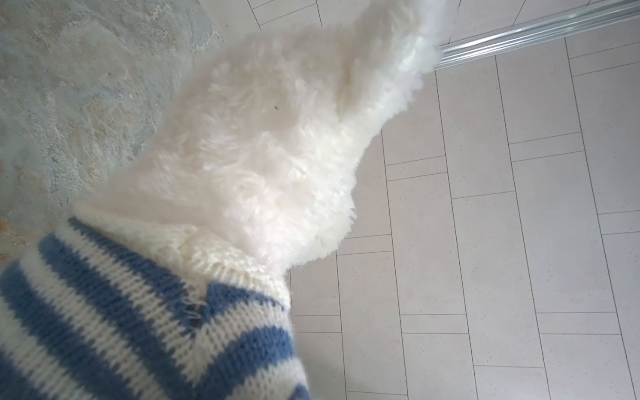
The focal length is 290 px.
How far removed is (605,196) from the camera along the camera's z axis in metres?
0.672

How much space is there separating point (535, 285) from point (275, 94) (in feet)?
2.383

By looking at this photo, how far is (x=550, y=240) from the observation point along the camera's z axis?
666 millimetres

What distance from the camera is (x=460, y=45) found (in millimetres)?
763

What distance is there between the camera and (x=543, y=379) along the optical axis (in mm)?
606

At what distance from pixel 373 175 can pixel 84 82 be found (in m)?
0.609

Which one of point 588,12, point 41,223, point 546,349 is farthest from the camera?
point 588,12

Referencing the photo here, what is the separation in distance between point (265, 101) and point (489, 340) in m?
0.708

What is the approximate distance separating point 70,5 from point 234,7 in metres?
0.367

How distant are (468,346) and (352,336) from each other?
236 millimetres

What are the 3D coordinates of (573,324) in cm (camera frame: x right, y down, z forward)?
(48.1, 23.0, 62.3)

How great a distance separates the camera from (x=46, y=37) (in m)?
0.234

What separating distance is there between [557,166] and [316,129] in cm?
75.7

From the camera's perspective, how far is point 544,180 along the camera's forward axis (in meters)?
0.696

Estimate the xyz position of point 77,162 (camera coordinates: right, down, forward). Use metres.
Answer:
(-0.227, -0.034, 0.241)

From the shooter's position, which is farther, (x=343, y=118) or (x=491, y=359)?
(x=491, y=359)

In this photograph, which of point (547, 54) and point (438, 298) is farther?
point (547, 54)

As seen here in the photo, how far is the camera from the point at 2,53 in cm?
19.8

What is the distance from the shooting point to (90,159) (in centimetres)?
25.5

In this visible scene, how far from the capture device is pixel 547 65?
75.0 cm

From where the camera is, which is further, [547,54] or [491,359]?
[547,54]

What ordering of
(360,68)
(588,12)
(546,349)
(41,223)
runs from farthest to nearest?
(588,12) > (546,349) > (41,223) > (360,68)

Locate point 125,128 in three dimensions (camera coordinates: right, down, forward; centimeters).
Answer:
(-22.3, -7.7, 30.8)
